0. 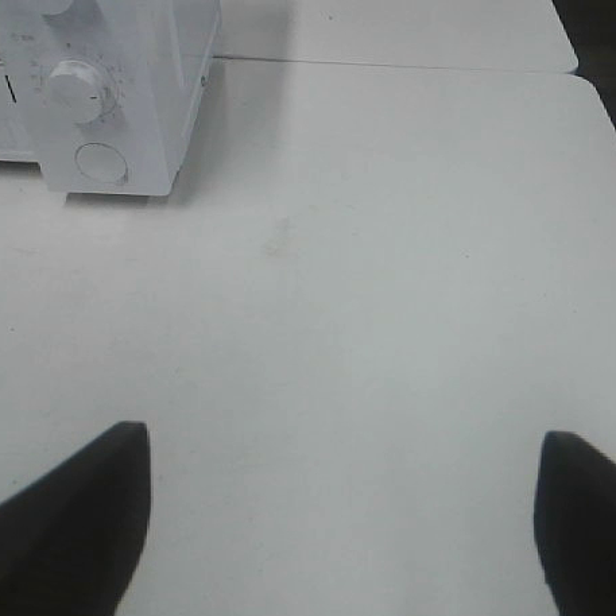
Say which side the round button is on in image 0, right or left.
left
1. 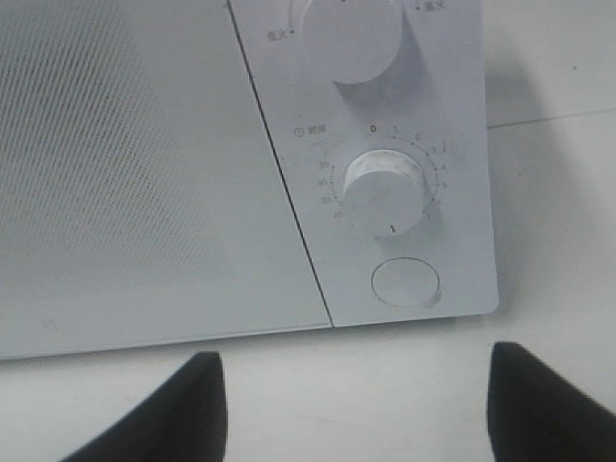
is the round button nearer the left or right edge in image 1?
right
